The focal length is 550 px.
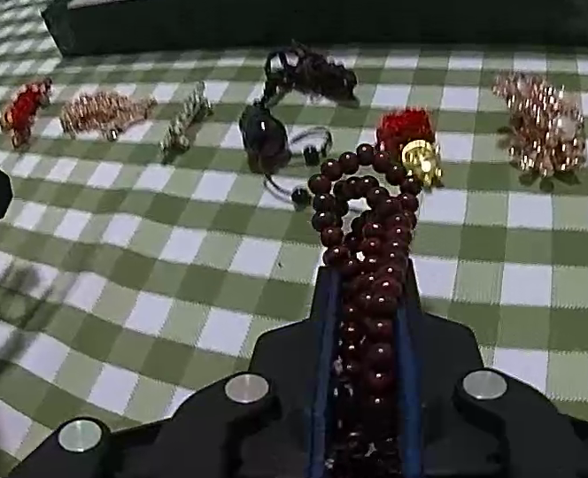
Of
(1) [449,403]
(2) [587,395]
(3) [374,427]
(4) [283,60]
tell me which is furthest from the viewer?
(4) [283,60]

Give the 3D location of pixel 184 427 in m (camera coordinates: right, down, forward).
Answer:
(-0.016, 0.027, 0.073)

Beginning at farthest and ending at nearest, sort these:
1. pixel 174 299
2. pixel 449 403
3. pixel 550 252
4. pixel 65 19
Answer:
pixel 65 19 → pixel 174 299 → pixel 550 252 → pixel 449 403

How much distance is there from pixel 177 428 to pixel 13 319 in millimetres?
145

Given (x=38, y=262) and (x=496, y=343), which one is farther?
(x=38, y=262)

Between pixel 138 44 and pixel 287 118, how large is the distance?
0.414 feet

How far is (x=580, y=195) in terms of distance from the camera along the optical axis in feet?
0.532

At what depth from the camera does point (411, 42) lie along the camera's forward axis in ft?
0.784

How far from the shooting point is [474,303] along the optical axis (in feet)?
0.490

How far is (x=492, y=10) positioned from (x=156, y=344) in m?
0.190

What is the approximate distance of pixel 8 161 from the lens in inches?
10.12

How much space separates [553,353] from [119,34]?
0.904 ft

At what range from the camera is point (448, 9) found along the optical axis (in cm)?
21.7

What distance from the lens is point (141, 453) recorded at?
0.245ft

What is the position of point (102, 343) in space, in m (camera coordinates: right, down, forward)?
(-0.064, 0.036, 0.171)

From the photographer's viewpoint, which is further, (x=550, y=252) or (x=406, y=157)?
(x=406, y=157)

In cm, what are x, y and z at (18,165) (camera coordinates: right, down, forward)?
(-14.3, -3.2, 25.2)

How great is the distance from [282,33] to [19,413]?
20.7 centimetres

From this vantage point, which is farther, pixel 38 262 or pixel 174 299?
pixel 38 262

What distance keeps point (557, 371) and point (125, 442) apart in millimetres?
108

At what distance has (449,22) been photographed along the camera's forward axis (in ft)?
0.730

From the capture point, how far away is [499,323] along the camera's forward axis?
0.143 metres

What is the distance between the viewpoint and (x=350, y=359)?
104 mm
